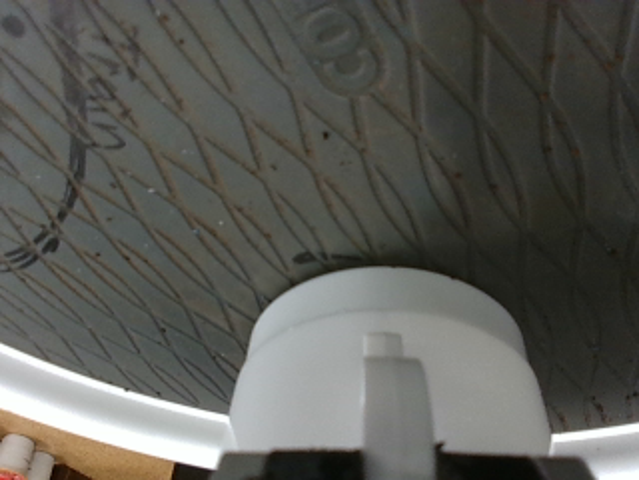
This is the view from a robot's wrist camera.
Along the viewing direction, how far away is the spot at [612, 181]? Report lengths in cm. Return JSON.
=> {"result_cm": 10.2}
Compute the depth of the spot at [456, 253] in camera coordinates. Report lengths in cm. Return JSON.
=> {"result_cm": 11.9}
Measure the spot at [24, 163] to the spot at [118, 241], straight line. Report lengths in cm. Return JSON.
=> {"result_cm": 2.4}
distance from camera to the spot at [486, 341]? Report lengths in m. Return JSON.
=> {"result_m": 0.119}
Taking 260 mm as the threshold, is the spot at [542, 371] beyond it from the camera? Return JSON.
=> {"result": false}
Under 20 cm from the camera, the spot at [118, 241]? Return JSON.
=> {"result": true}
